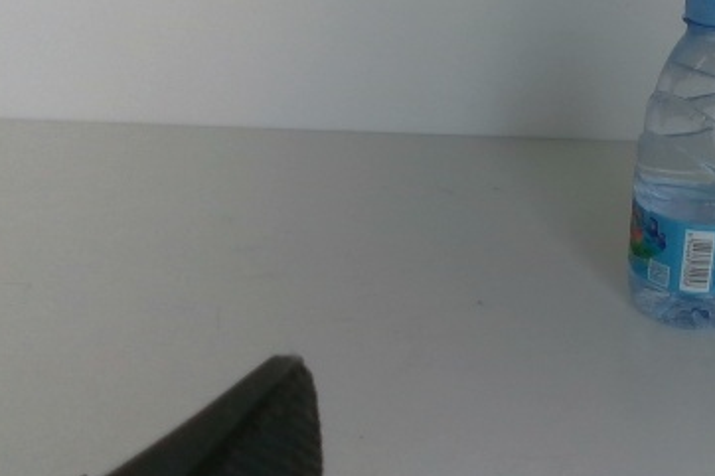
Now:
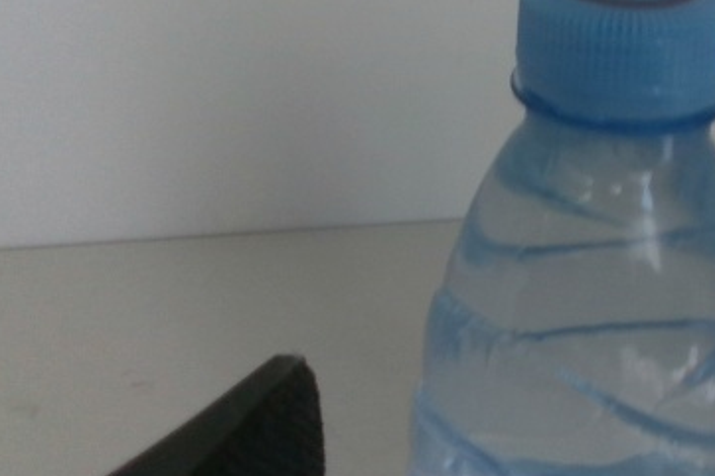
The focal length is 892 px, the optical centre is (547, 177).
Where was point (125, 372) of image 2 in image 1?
[487, 184]
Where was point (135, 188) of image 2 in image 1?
[488, 107]
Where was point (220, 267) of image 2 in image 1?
[527, 151]
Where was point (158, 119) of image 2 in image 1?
[505, 70]
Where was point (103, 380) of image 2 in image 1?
[478, 186]
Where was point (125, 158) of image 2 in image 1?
[486, 90]
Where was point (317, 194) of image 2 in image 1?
[579, 120]
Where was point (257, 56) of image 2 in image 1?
[558, 39]
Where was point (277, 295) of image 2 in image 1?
[557, 165]
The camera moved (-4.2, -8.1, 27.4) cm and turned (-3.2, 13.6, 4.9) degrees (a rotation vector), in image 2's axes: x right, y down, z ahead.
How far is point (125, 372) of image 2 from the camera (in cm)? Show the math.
Match in image 1: (487, 184)
Lens distortion: small
With the camera's turn undone = (487, 184) rotated by (3.2, -13.6, -4.9) degrees = (265, 148)
Shift in y = 148 - 372 = -224 px
Pixels from centre = 148 - 177 = -29 px
Depth = (focal length * move down - pixels from centre * move ahead) / shift = (892 * (-8.1) - (-29) * 27.4) / (-224) = (-7225.2 - (-794.6)) / (-224) = -6430.6 / (-224) = 28.7 cm
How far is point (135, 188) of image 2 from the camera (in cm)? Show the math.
Match in image 1: (488, 107)
Lens distortion: small
With the camera's turn undone = (488, 107) rotated by (3.2, -13.6, -4.9) degrees = (258, 67)
Shift in x = 258 - 135 = 123 px
Pixels from centre = 258 - 547 = -289 px
Depth = (focal length * move right - pixels from centre * move ahead) / shift = (892 * (-4.2) - (-289) * 27.4) / 123 = (-3746.4 - (-7918.6)) / 123 = 4172.2 / 123 = 33.9 cm
